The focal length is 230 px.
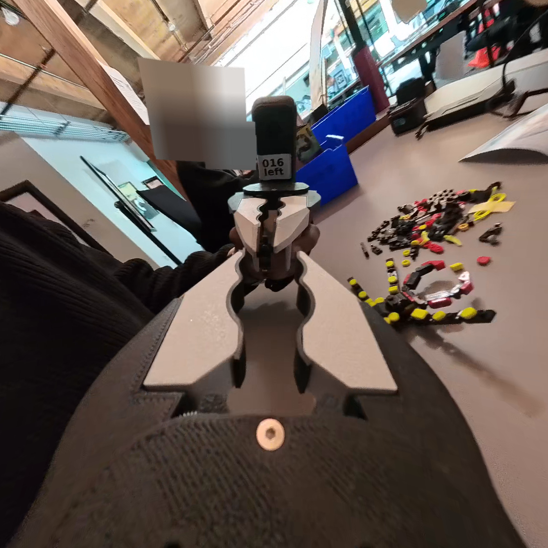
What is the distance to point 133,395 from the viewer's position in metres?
0.06

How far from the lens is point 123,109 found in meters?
1.63

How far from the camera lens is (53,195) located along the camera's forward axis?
347.8 centimetres

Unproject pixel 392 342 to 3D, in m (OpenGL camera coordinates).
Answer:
(0.038, -0.022, -0.076)

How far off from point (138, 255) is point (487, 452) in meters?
4.57

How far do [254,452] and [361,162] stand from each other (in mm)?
721

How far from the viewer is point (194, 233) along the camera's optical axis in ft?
4.05

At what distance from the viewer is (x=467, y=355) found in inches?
6.46

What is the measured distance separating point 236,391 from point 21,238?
296 millimetres

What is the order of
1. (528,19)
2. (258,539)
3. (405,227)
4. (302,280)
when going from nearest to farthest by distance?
(258,539) < (302,280) < (405,227) < (528,19)

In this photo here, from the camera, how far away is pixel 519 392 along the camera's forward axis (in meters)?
0.14

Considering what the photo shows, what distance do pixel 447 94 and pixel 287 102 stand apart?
678 mm

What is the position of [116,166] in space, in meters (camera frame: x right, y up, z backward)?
(-3.169, 2.156, -4.651)

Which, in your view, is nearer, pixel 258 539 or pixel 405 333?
pixel 258 539

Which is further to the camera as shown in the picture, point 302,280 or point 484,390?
point 484,390

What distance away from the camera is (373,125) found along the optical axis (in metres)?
0.76

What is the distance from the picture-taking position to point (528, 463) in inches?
4.56

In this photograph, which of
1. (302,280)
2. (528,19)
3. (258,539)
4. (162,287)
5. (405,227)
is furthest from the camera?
(528,19)

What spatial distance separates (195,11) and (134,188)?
352.3cm

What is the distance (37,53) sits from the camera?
3029 millimetres

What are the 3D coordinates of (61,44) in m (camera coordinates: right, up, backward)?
(-1.354, 1.459, -1.466)

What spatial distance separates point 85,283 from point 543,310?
1.401 feet

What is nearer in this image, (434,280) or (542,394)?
(542,394)
